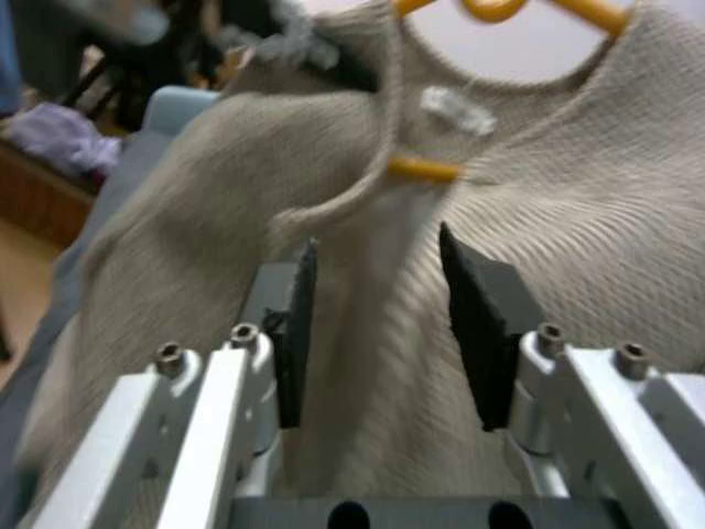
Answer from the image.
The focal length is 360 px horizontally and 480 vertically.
I'd like the distance from the camera to the surface at (52, 223). Report lengths in m. 1.3
Estimate depth: the surface at (43, 223). Report lengths in m. 1.3
please estimate depth for the surface at (58, 229)
Report lengths in m. 1.4
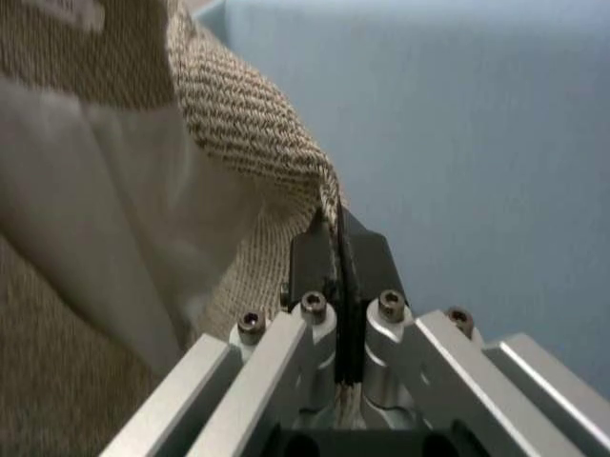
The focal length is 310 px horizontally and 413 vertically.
I'd like the distance from the camera to the surface at (498, 243). Report lengths in m. 0.4
Estimate depth: the surface at (477, 248). Report lengths in m. 0.4
please estimate depth for the surface at (501, 18)
Report lengths in m. 0.4
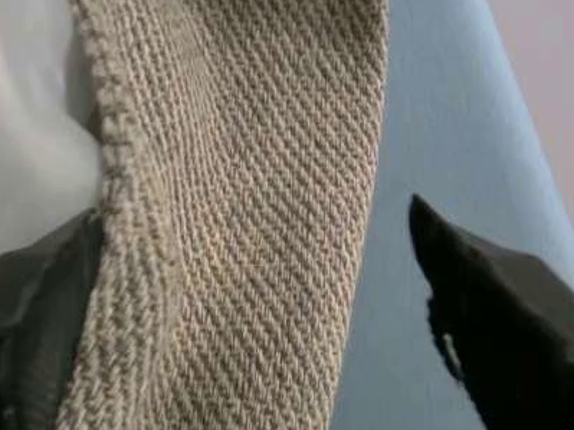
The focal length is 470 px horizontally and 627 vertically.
I'd like the distance from the camera to the surface at (498, 145). Report lengths in m. 0.4
Estimate depth: the surface at (279, 2). Report lengths in m. 0.2
please estimate depth for the surface at (459, 180)
Report lengths in m. 0.4
